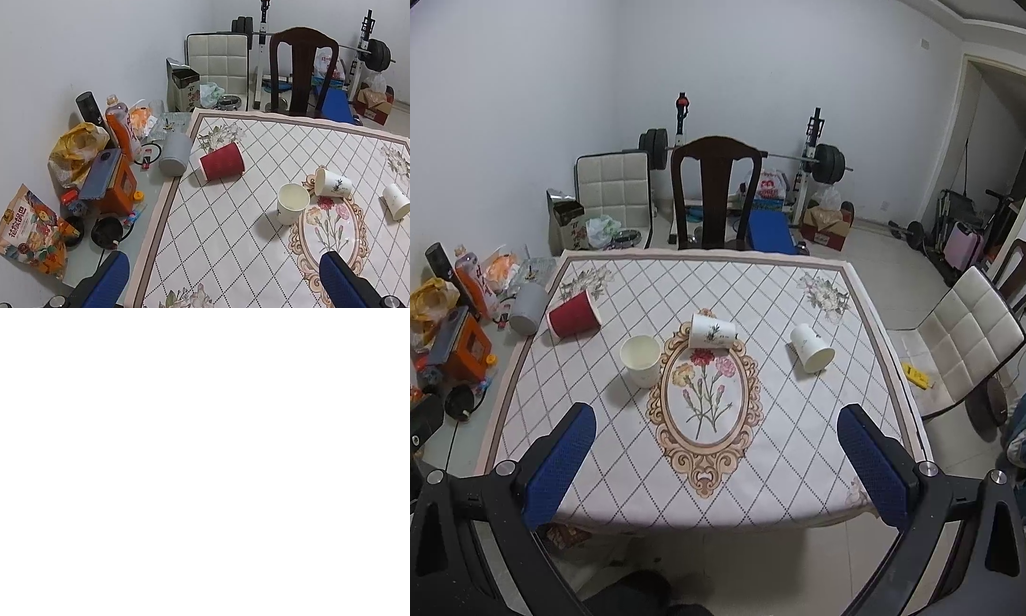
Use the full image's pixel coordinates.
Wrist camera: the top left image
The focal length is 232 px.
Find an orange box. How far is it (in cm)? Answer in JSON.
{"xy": [115, 189], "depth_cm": 51.1}
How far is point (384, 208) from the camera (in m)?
0.56
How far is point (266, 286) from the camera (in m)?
0.47
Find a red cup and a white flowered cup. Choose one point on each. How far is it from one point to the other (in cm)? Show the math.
Red cup: at (221, 166), depth: about 60.8 cm
White flowered cup: at (333, 183), depth: about 55.3 cm
Offset across the image: about 29.0 cm
Depth offset = 60.8 - 55.3 = 5.5 cm
Distance = sqrt(offset across the image^2 + depth offset^2) = sqrt(29.0^2 + 5.5^2) = 29.5 cm
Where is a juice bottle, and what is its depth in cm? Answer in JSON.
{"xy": [121, 127], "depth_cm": 60.5}
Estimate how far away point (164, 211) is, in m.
0.59
